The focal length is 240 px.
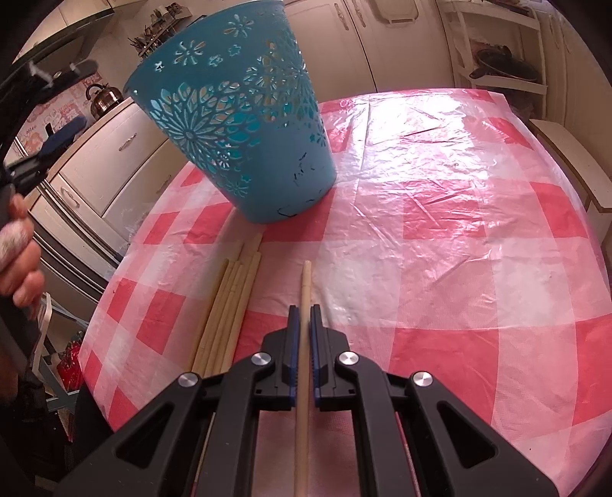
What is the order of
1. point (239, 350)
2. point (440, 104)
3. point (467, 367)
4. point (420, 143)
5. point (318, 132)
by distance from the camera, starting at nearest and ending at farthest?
1. point (467, 367)
2. point (239, 350)
3. point (318, 132)
4. point (420, 143)
5. point (440, 104)

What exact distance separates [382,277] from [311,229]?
0.07 m

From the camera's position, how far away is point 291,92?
12.1 centimetres

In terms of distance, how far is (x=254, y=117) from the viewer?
0.12 metres

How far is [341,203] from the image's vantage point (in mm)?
176

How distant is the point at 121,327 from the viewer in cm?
19.5

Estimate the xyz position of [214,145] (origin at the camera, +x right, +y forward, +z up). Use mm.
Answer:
(-57, 127, 69)

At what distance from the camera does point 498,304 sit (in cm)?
8.7

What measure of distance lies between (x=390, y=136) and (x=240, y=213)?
0.559ft

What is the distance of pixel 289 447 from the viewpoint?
0.09 metres

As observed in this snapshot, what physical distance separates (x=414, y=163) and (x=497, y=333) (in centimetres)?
14.6

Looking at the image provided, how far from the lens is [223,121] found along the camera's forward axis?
0.11 meters

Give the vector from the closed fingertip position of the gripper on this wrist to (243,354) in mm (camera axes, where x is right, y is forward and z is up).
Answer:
(-39, 2, -23)

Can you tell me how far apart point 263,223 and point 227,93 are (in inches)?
4.45

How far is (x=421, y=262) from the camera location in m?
0.12

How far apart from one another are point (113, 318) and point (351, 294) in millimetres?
280

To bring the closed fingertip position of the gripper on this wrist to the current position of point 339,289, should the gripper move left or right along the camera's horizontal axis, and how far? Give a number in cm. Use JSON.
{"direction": "right", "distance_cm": 1.8}

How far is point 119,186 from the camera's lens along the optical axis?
2.789 ft

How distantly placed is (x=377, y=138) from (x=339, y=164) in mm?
55

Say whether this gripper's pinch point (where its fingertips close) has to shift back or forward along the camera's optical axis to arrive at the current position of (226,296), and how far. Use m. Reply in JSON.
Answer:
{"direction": "forward", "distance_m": 0.033}

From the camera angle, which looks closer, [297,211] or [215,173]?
[215,173]

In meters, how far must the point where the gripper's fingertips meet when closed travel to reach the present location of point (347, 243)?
0.06

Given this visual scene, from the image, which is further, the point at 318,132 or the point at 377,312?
the point at 318,132

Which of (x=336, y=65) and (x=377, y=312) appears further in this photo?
(x=336, y=65)

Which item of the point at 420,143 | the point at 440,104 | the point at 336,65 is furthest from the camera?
the point at 336,65

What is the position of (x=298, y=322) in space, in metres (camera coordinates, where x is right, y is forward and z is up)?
(-0.003, 0.108, -0.032)

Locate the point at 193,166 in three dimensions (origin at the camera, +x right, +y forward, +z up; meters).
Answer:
(-0.199, 0.360, 0.158)
